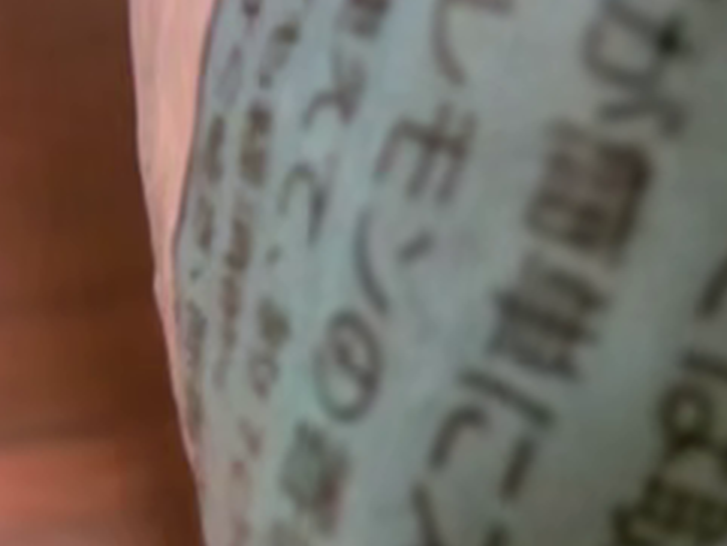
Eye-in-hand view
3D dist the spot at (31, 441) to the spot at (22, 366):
1.7cm
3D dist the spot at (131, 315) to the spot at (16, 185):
3.8cm
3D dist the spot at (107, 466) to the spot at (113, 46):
10.1cm
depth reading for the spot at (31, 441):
21.8cm
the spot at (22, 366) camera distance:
22.2cm
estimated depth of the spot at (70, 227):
23.4cm
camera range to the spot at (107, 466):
22.2cm
